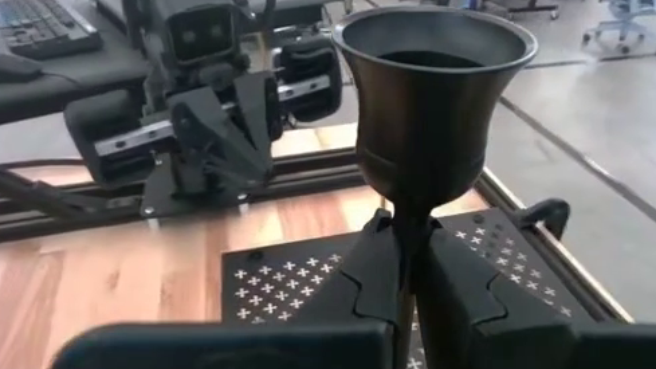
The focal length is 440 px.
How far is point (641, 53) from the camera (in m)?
3.772
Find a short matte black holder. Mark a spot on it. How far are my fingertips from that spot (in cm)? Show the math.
Where the fingertips would meet: pixel (405, 236), depth ≈ 10.9 cm
Short matte black holder: pixel (433, 91), depth ≈ 7.7 cm
Ahead = object depth - fingertip depth = 7.7 - 10.9 = -3.2 cm
Right of the fingertips ≈ 0.2 cm
Down from the fingertips ≈ -3.1 cm
Distance = √(ahead² + right² + down²) = √((-3.2)² + 0.2² + (-3.1)²) = 4.5 cm
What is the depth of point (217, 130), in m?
0.265
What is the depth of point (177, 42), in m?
0.268
